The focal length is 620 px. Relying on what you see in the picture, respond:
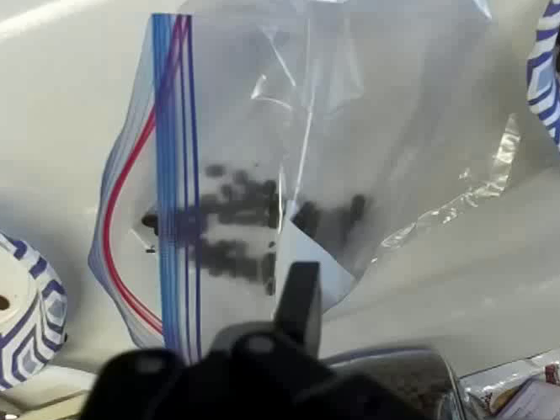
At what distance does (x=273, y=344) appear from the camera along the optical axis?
11.7cm

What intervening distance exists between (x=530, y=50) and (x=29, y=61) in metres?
0.262

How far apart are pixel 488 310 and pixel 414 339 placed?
0.193 ft

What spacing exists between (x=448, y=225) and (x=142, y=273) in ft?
0.645

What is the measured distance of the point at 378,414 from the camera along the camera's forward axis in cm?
8.7

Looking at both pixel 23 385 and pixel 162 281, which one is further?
pixel 23 385

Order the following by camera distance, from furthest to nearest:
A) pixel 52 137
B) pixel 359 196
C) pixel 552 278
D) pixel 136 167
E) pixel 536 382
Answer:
pixel 536 382, pixel 552 278, pixel 359 196, pixel 52 137, pixel 136 167

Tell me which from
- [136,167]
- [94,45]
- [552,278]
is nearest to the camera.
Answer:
[136,167]

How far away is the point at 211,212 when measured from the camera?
380 mm

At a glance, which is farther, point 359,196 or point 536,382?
point 536,382

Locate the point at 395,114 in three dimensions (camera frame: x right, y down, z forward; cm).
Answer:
(6.6, -5.5, 34.6)

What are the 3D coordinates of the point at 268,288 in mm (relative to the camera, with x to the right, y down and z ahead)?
(-7, 52, 412)

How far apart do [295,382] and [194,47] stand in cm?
19.6

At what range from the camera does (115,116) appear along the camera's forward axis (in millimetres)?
344

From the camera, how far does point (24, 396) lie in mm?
457

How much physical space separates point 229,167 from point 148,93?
0.100 meters

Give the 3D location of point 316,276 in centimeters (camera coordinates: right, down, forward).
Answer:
(0.9, 1.6, 14.9)

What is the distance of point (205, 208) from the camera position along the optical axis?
1.241 ft

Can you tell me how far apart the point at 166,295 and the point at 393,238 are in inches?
6.26

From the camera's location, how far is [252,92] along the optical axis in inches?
13.07

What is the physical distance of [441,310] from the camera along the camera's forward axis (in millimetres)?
436

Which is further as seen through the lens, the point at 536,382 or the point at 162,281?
the point at 536,382

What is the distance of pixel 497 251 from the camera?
0.407 meters
